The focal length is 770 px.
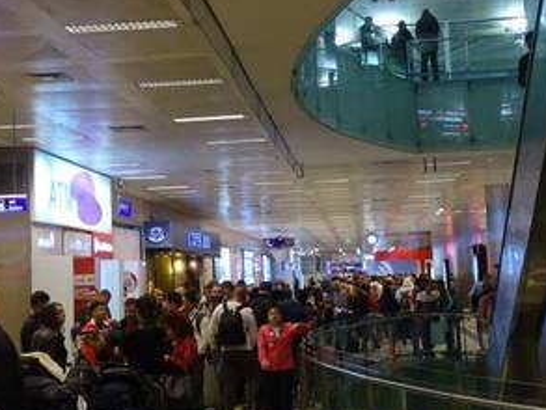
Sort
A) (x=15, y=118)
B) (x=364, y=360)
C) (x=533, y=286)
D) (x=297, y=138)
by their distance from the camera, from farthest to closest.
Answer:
(x=297, y=138), (x=15, y=118), (x=533, y=286), (x=364, y=360)

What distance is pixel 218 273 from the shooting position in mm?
30631

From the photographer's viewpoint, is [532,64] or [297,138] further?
[297,138]

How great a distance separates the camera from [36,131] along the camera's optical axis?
38.8 ft

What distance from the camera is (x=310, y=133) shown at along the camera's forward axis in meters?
12.8

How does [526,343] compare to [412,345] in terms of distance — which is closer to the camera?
[526,343]

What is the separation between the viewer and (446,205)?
2429cm

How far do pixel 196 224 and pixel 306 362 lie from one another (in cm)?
1821

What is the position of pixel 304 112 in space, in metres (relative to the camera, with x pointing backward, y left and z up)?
(-11.33, -0.44, 1.31)

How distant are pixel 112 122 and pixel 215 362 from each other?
3.84 metres

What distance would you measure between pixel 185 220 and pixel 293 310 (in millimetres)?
16099

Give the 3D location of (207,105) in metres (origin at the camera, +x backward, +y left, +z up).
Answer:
(-10.36, 0.88, 1.31)

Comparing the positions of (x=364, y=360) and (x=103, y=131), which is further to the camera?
(x=103, y=131)

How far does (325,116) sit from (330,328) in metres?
3.65

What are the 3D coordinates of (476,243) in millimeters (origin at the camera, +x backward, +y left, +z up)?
(-26246, -6784, -1326)

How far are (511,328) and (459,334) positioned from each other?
12.1 feet

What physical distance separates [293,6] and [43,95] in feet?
13.1

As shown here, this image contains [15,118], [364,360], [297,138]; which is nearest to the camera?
[364,360]

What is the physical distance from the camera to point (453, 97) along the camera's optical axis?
14.6 m

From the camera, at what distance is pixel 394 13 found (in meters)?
20.2

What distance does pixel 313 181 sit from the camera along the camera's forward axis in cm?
1822

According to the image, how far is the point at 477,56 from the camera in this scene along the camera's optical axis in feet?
48.9

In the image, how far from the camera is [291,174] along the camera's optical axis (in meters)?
16.6
